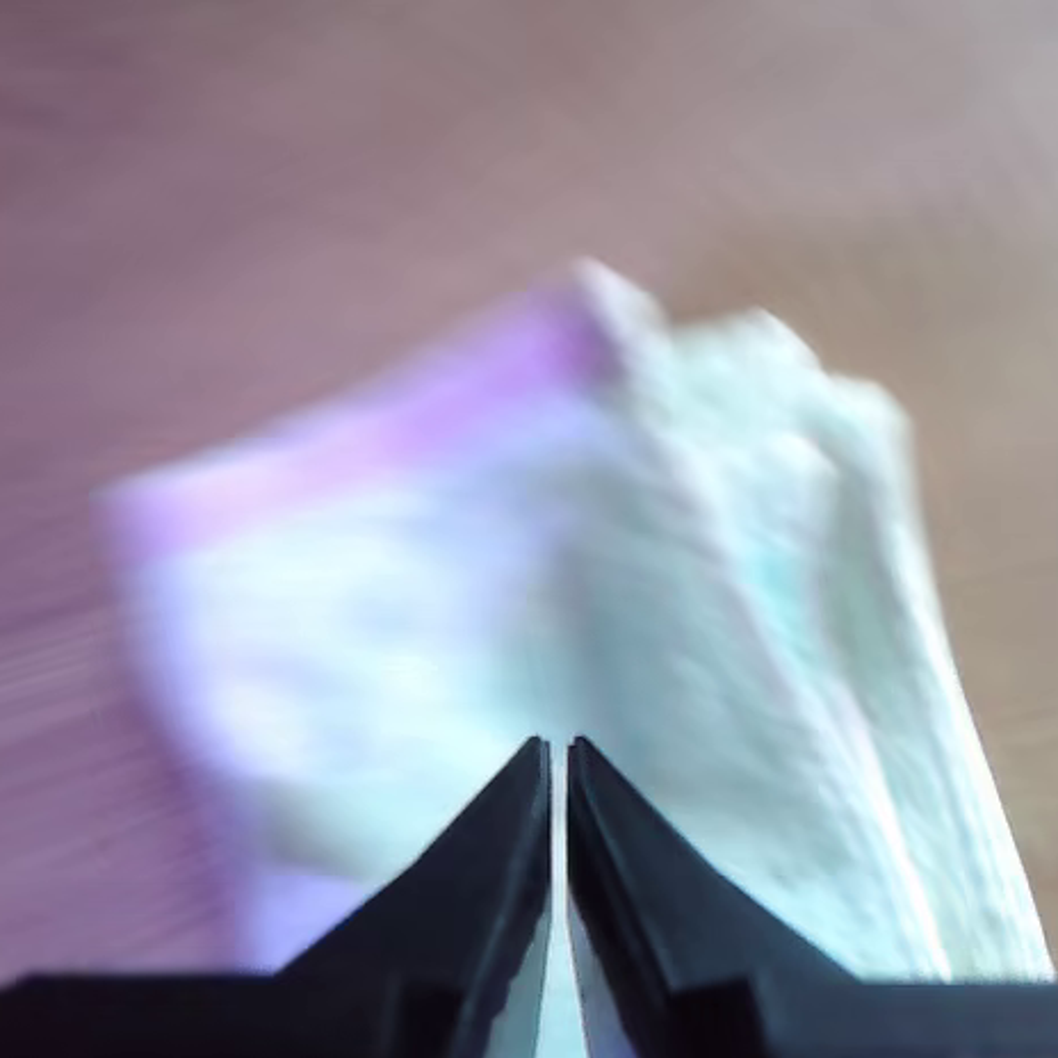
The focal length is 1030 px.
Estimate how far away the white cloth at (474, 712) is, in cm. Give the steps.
Actual size: about 13.6 cm
Endpoints: (208, 785), (933, 589)
Size in pixels = sqrt((933 - 208)^2 + (785 - 589)^2) = 751 px
Depth = focal length * actual size / size in pixels = 1030 * 13.6 / 751 = 18.7 cm
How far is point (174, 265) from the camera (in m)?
0.210
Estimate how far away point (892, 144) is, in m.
0.190
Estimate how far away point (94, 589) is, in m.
0.203
